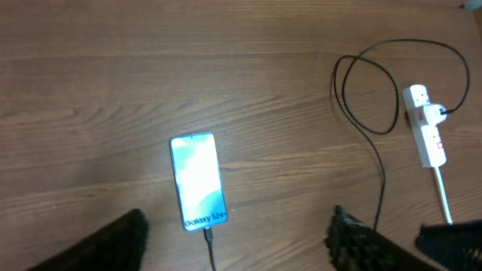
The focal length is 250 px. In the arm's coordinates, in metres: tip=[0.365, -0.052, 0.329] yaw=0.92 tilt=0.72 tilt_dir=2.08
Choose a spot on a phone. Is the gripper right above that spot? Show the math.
Phone: pixel (193, 147)
Where the gripper would land: (173, 192)
Gap right in the picture ≈ 0.028 m
Gap up in the picture ≈ 0.077 m
Picture right, in the arm's axes = (cos(yaw), sin(yaw)) = (cos(0.92), sin(0.92)) = (0.606, 0.796)
Picture up, in the arm's axes = (-sin(yaw), cos(yaw)) = (-0.796, 0.606)
Move = gap right · picture right + gap up · picture up = 0.028 · (0.606, 0.796) + 0.077 · (-0.796, 0.606) = (-0.044, 0.069) m
Goal = tip + move = (0.365, -0.052) + (-0.044, 0.069) = (0.321, 0.017) m
Length of the move = √((-0.044)² + 0.069²) = 0.082 m
Lined up (within 0.02 m)? 0.082 ≥ 0.02, so no
